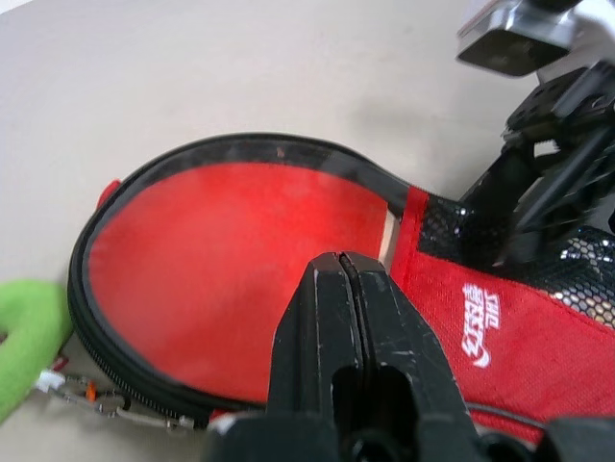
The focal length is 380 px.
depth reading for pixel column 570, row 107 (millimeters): 163
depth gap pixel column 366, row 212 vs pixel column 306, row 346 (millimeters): 146
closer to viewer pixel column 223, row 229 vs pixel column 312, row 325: pixel column 312, row 325
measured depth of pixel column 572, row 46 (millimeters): 164
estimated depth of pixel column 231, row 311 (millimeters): 164
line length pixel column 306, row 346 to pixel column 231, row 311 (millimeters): 107
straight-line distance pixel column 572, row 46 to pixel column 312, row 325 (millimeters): 181
